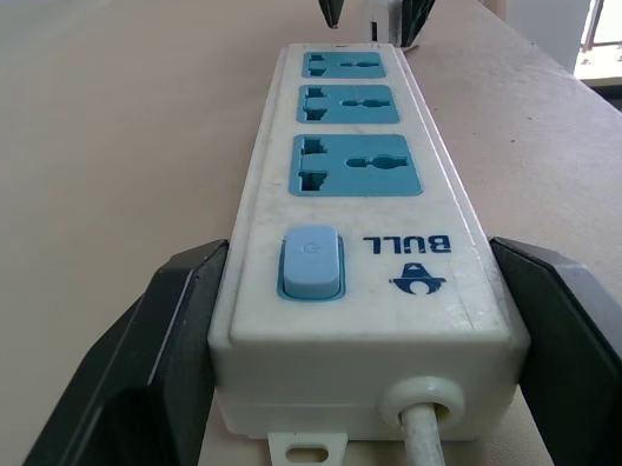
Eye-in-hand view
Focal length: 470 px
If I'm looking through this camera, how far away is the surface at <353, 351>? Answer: The camera is 8.1 centimetres from the surface at <353, 351>.
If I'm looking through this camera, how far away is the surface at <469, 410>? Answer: The camera is 9.0 centimetres from the surface at <469, 410>.
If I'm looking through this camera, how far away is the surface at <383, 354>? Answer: The camera is 8.2 centimetres from the surface at <383, 354>.
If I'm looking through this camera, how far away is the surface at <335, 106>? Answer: The camera is 16.0 centimetres from the surface at <335, 106>.
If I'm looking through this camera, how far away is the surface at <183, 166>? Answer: The camera is 20.9 centimetres from the surface at <183, 166>.
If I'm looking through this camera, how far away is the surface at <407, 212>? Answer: The camera is 10.8 centimetres from the surface at <407, 212>.
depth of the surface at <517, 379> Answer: The surface at <517, 379> sits about 8.5 centimetres away.
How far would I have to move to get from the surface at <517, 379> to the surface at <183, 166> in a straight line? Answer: Just about 16.6 centimetres.
